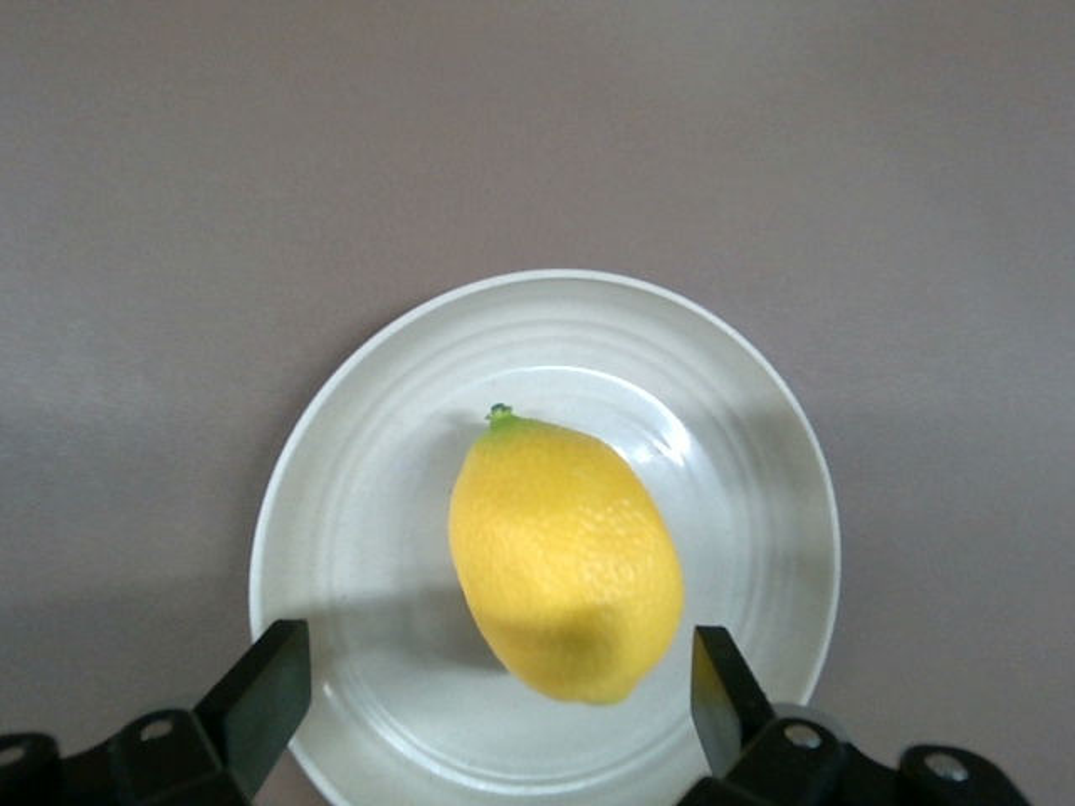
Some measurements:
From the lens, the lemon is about 16.7 cm away.
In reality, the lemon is 6.9 cm wide.
